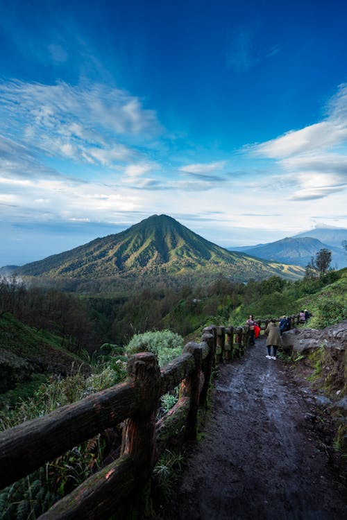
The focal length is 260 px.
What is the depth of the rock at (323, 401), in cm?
588.7
